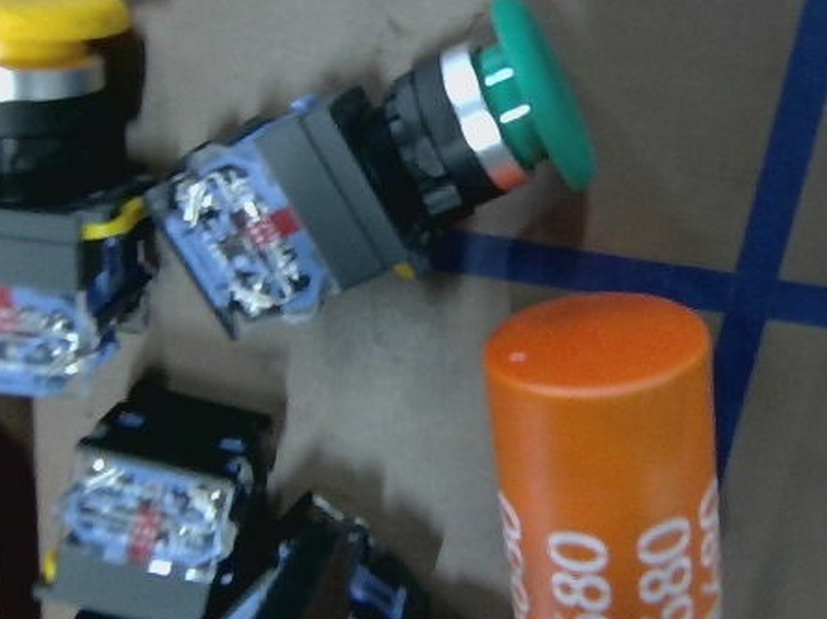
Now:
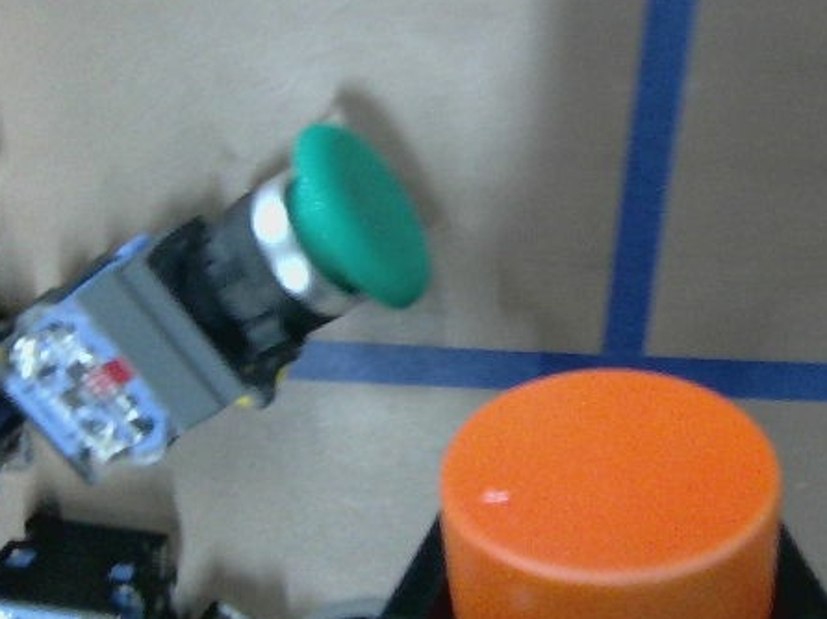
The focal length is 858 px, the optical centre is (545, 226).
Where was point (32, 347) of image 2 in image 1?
[199, 188]
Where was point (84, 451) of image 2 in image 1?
[232, 303]
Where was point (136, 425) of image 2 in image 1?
[290, 281]
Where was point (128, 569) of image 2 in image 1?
[238, 444]
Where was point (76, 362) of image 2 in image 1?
[242, 208]
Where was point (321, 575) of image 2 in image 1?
[420, 475]
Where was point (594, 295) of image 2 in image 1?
[737, 211]
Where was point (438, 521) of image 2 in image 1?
on the gripper
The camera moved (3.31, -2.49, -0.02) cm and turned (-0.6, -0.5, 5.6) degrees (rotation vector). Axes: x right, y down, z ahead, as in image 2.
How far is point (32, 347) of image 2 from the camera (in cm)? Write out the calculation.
In image 1: (199, 188)
Lens distortion: small
With the camera's turn undone = (199, 188) rotated by (0.6, 0.5, -5.6) degrees = (205, 213)
Parallax in x = 205 - 32 = 173 px
Pixels from centre = 205 - 545 = -340 px
Depth = (focal length · move right - pixels from centre · move ahead) / parallax = (858 · 3.31 - (-340) · (-0.02)) / 173 = (2839.98 - 6.8) / 173 = 2833.18 / 173 = 16.4 cm
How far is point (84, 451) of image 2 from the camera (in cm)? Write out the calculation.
In image 1: (232, 303)
Lens distortion: small
With the camera's turn undone = (232, 303) rotated by (0.6, 0.5, -5.6) degrees = (249, 323)
Parallax in x = 249 - 84 = 165 px
Pixels from centre = 249 - 545 = -296 px
Depth = (focal length · move right - pixels from centre · move ahead) / parallax = (858 · 3.31 - (-296) · (-0.02)) / 165 = (2839.98 - 5.92) / 165 = 2834.06 / 165 = 17.2 cm
